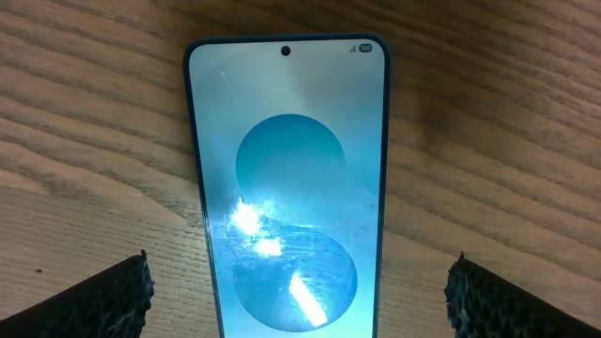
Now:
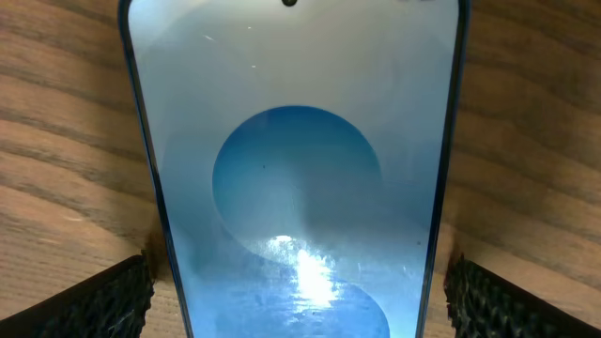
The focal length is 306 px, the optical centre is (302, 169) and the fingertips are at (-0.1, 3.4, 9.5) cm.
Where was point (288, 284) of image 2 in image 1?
[285, 237]
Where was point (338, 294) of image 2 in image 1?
[320, 244]
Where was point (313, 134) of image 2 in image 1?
[300, 133]
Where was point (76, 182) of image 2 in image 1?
[140, 167]
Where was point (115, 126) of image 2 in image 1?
[170, 128]
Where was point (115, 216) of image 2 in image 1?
[164, 192]
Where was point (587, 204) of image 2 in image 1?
[487, 180]
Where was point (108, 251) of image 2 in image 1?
[157, 218]
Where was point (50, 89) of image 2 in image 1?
[130, 105]
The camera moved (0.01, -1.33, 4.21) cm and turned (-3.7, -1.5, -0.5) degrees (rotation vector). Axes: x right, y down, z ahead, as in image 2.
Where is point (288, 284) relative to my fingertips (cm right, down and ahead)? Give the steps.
Match in image 1: (285, 237)
Lens distortion: small
Corrected for the turn = (285, 237) rotated by (3.7, 1.5, 0.5) degrees = (293, 216)
Parallax in y = 216 - 284 = -68 px
Pixels from centre = 216 - 169 = 47 px
Depth = (focal length · move down - pixels from centre · move ahead) / parallax = (306 · (-1.33) - 47 · 4.21) / (-68) = (-406.98 - 197.87) / (-68) = -604.85 / (-68) = 8.9 cm
Right of the camera = (x - centre x) · depth / focal length = (288 - 302) · 8.9 / 306 = -0.4 cm
Down from the camera = (y - centre y) · depth / focal length = (284 - 169) · 8.9 / 306 = 3.3 cm
From the fingertips = (right, down, depth) - fingertips = (-0.4, 3.3, 8.9) - (-0.1, 3.4, 9.5) = (-0.3, -0.1, -0.6) cm
If I closed now, would that point be between the fingertips? yes
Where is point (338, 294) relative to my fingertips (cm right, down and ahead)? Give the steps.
Match in image 1: (320, 244)
Lens distortion: small
Corrected for the turn = (320, 244) rotated by (3.7, 1.5, 0.5) degrees = (327, 224)
Parallax in y = 224 - 294 = -70 px
Pixels from centre = 224 - 169 = 55 px
Depth = (focal length · move down - pixels from centre · move ahead) / parallax = (306 · (-1.33) - 55 · 4.21) / (-70) = (-406.98 - 231.55) / (-70) = -638.53 / (-70) = 9.1 cm
Right of the camera = (x - centre x) · depth / focal length = (338 - 302) · 9.1 / 306 = 1.1 cm
Down from the camera = (y - centre y) · depth / focal length = (294 - 169) · 9.1 / 306 = 3.7 cm
From the fingertips = (right, down, depth) - fingertips = (1.1, 3.7, 9.1) - (-0.1, 3.4, 9.5) = (1.2, 0.3, -0.4) cm
If I closed now, would that point be between the fingertips? yes
